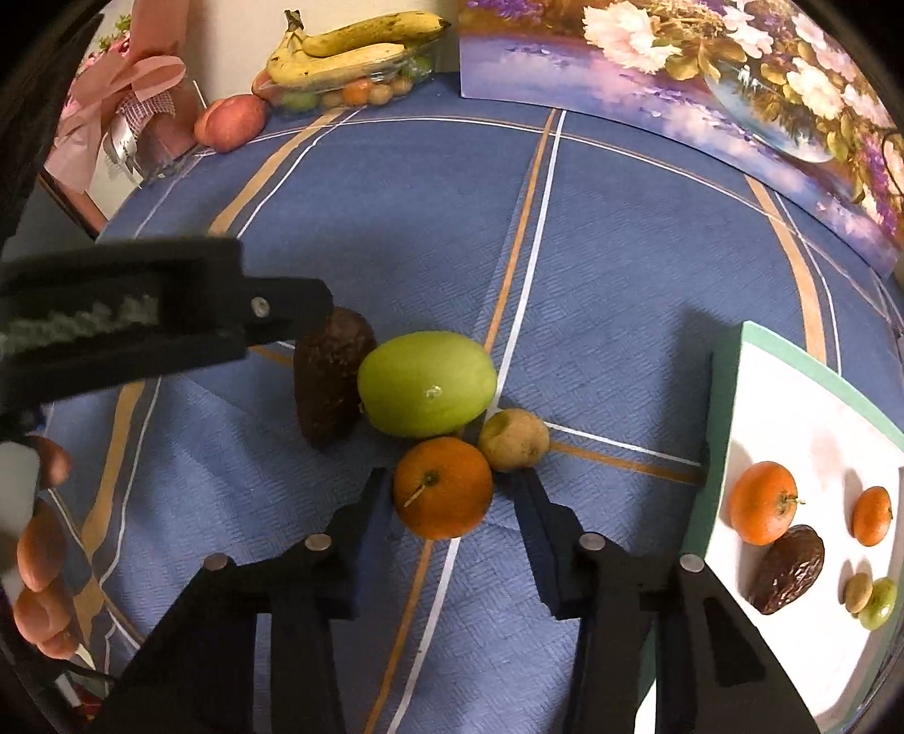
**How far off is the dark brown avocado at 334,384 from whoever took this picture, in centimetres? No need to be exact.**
13 cm

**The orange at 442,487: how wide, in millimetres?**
34 mm

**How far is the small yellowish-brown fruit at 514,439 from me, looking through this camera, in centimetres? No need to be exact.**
12 cm

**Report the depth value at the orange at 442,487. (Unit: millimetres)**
107 mm

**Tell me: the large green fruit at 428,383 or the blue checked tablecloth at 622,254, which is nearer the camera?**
The large green fruit

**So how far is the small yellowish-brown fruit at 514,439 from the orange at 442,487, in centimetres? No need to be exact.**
3 cm

